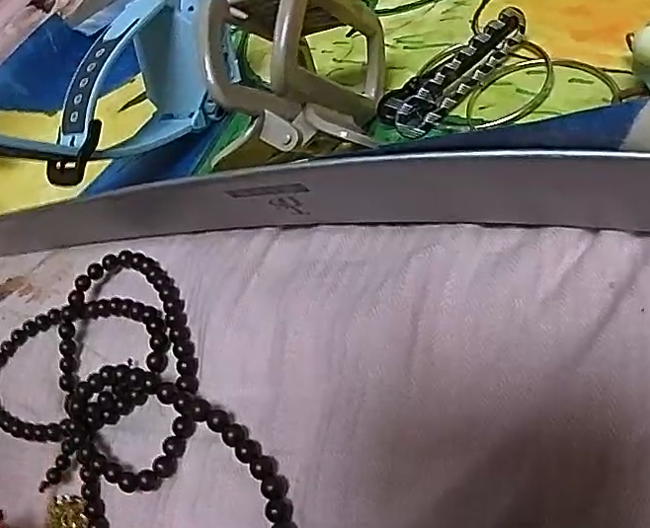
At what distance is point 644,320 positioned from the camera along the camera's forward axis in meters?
0.118

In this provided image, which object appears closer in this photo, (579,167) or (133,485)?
(579,167)

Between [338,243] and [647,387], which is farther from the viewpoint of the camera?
[338,243]

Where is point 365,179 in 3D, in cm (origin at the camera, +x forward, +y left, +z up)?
(14.2, -0.9, 2.0)

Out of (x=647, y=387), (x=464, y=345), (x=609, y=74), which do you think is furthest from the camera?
(x=609, y=74)

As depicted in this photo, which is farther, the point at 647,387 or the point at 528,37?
the point at 528,37

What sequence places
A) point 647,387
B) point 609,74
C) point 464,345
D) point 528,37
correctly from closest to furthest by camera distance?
point 647,387, point 464,345, point 609,74, point 528,37

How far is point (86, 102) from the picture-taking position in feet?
0.604

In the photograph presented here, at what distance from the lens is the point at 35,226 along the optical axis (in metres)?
0.208

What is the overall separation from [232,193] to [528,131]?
0.081 meters

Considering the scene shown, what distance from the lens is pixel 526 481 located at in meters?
0.110

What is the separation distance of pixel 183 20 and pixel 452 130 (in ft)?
0.338

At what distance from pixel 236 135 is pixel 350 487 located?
0.136m

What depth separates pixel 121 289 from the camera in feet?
0.642

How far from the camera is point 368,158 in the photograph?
0.438ft

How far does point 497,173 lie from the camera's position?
0.410 ft

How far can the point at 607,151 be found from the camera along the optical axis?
10.8 cm

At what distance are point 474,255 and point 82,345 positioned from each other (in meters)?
0.128

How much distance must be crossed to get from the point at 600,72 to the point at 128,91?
211 mm

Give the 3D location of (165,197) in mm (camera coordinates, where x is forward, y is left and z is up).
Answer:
(172, 46, 21)

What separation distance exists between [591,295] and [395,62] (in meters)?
0.113

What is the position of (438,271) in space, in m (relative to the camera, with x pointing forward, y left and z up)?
(0.147, -0.027, -0.002)

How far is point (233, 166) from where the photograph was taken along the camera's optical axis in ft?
0.540
